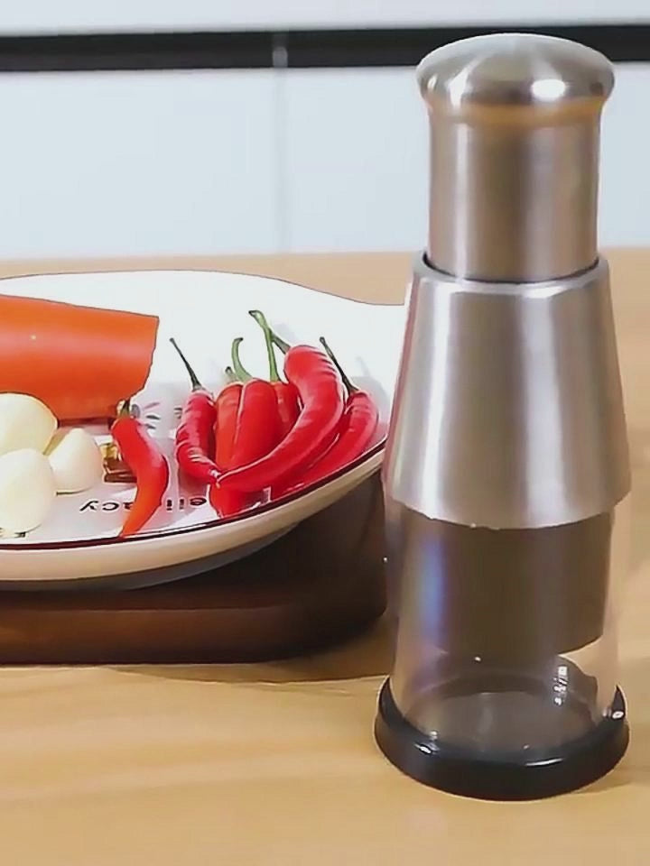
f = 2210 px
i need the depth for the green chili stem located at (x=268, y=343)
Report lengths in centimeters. 85
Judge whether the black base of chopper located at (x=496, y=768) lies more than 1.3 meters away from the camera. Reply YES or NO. NO
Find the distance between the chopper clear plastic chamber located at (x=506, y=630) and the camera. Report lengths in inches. 25
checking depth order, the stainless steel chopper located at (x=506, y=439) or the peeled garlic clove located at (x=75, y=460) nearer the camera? stainless steel chopper
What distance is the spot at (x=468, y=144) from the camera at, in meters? 0.57
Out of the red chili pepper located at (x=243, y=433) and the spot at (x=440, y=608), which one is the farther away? red chili pepper located at (x=243, y=433)
